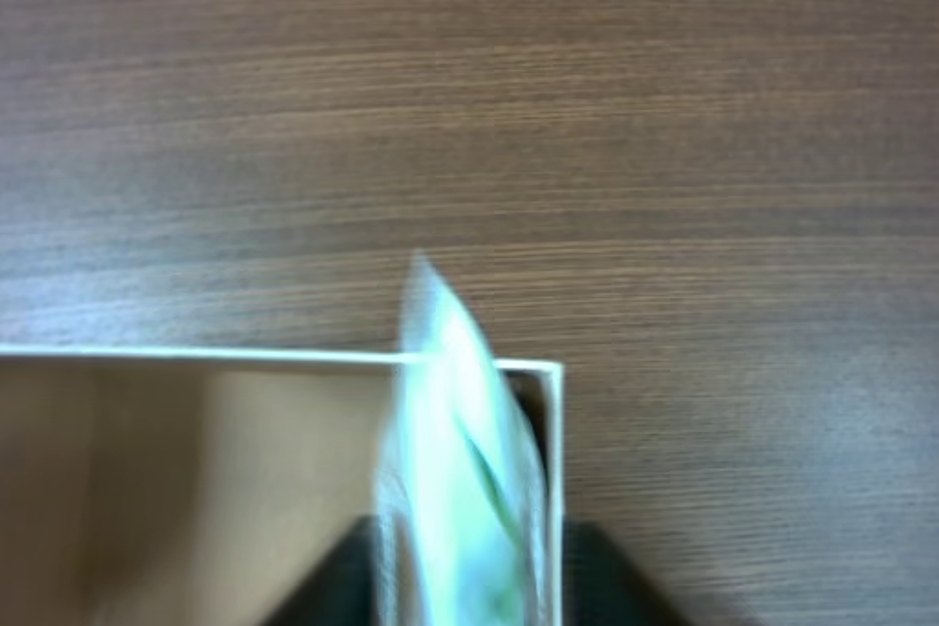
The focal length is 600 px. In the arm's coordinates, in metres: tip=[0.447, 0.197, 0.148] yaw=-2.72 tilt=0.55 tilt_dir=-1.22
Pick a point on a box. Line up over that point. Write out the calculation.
Box: at (141, 476)
Going straight down, the gripper lands at: (473, 456)
Error right in the picture ~ -0.136 m
Error up in the picture ~ -0.009 m
Picture right, in the arm's axes = (cos(yaw), sin(yaw)) = (cos(-2.72), sin(-2.72)) = (-0.912, -0.409)
Picture up, in the arm's axes = (-sin(yaw), cos(yaw)) = (0.409, -0.912)
Move = error right * picture right + error up * picture up = -0.136 * (-0.912, -0.409) + (-0.009) * (0.409, -0.912) = (0.120, 0.064) m
Goal = tip + move = (0.447, 0.197) + (0.120, 0.064) = (0.567, 0.261) m
Distance to move = sqrt(0.120**2 + 0.064**2) = 0.136 m
Lined up already (within 0.02 m)? 0.136 >= 0.02, so no
